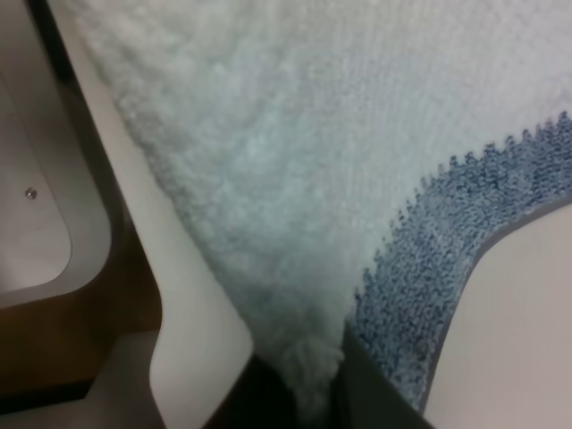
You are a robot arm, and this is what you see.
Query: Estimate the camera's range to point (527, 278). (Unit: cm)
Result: 27.0
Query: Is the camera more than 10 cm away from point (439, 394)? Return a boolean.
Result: true
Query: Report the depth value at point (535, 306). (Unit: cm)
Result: 27.6
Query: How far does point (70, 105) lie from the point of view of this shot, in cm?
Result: 24.7
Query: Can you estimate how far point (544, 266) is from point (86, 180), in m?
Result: 0.224
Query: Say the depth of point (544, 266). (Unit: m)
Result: 0.268
